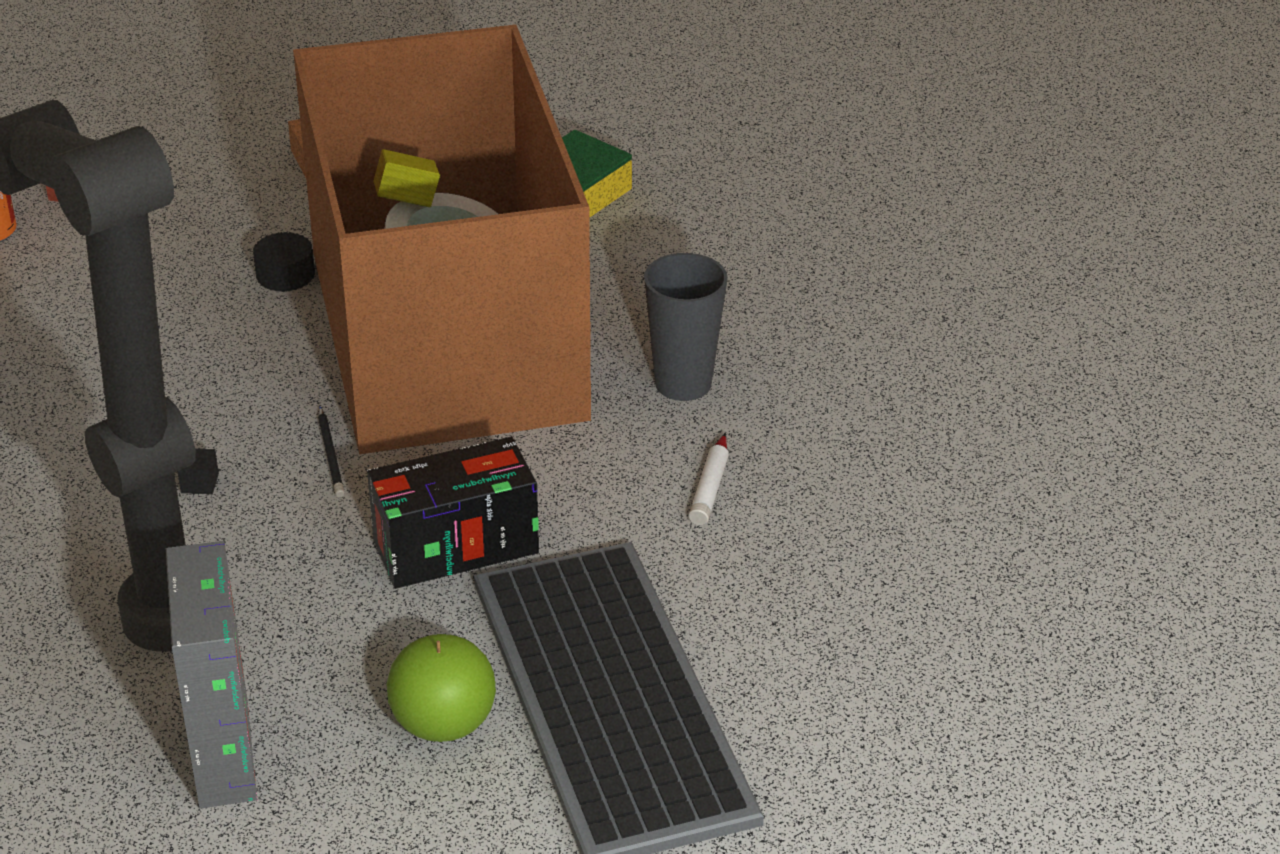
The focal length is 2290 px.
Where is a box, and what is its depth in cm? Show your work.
Position in the image: (454, 511)
Endpoints: (373, 531), (536, 492)
Apparent span = sqrt((536 - 373)**2 + (531 - 492)**2) = 168 px
Physical span ~ 13.2 cm
Distance from the camera = focal length * physical span / apparent span = 2290 * 13.2 / 168 = 179.9 cm
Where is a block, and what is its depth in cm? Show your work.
Position in the image: (406, 178)
Endpoints: (376, 171), (436, 185)
Apparent span = sqrt((436 - 376)**2 + (185 - 171)**2) = 62 px
Physical span ~ 5.3 cm
Distance from the camera = focal length * physical span / apparent span = 2290 * 5.3 / 62 = 195.8 cm
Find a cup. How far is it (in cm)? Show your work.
Position in the image: (684, 322)
Endpoints: (686, 253), (686, 400)
Apparent span = 400 - 253 = 147 px
Physical span ~ 12.7 cm
Distance from the camera = focal length * physical span / apparent span = 2290 * 12.7 / 147 = 197.8 cm
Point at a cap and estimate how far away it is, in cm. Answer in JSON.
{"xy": [284, 261], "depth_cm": 209.4}
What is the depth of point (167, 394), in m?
1.989
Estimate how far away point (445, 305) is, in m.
1.853
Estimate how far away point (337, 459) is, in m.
1.923
